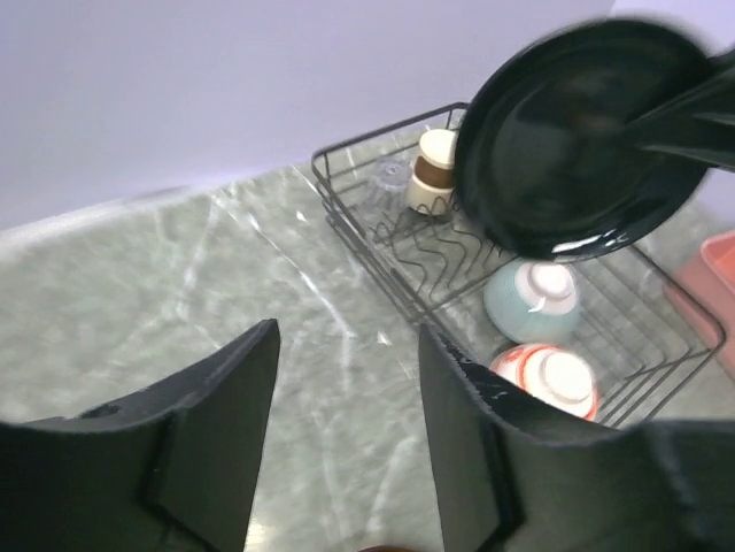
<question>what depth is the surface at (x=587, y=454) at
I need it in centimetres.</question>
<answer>Around 4.1 centimetres.</answer>
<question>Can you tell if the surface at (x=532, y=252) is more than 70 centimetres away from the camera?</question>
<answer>No.</answer>
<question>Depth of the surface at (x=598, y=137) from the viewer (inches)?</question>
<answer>Around 10.2 inches.</answer>
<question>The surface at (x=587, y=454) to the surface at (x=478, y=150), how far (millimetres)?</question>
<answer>Around 243 millimetres.</answer>
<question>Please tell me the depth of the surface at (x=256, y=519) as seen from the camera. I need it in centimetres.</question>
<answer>Around 39.1 centimetres.</answer>
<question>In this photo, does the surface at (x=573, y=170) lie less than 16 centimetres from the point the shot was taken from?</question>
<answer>No.</answer>
